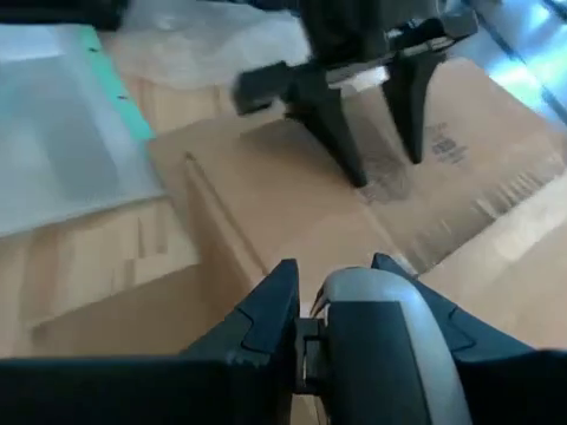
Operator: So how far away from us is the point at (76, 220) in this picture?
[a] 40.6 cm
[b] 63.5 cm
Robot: a
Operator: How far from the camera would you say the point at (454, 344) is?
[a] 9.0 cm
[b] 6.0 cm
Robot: b
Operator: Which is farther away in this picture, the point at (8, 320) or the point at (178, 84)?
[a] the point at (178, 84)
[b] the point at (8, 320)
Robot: a
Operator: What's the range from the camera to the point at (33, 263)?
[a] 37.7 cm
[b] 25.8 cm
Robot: a
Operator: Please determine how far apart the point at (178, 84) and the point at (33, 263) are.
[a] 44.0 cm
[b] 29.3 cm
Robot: b
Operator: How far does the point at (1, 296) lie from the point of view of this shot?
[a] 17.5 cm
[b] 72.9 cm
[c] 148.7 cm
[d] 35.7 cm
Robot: d
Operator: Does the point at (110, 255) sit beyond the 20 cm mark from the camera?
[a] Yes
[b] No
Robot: a
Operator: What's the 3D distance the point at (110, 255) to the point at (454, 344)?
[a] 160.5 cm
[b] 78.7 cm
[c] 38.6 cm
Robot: c
